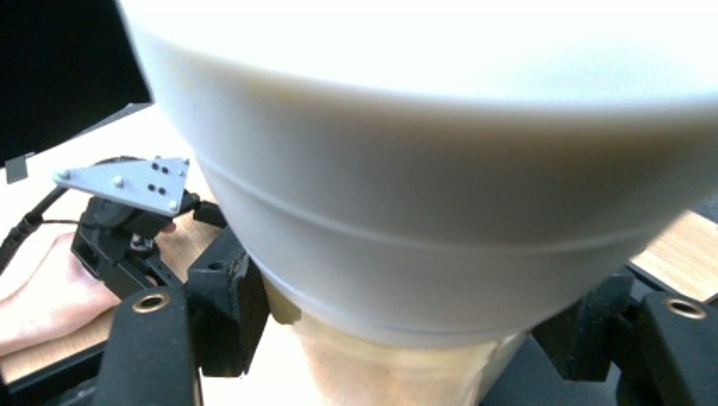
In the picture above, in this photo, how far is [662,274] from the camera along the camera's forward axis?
0.317 m

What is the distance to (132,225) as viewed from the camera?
259 millimetres

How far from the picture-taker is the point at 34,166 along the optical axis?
42.0 cm

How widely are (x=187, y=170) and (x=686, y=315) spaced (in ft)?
0.913

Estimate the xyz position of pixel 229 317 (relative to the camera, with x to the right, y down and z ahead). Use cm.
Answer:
(-2.5, 2.2, 7.1)

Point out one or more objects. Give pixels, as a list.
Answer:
- white cap (424, 170)

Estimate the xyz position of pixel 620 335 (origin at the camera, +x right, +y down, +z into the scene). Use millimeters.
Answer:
(49, 25, 68)

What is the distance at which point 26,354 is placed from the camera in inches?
11.16

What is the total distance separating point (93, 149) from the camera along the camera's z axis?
0.435 meters

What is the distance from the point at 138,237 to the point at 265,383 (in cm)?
13.9

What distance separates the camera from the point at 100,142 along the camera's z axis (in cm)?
44.3

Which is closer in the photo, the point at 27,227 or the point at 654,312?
the point at 654,312

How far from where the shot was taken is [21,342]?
0.272 m

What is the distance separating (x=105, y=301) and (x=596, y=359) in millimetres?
313

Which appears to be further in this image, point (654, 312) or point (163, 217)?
point (163, 217)

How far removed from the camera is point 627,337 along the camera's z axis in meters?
0.067

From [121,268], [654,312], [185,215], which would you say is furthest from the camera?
[185,215]
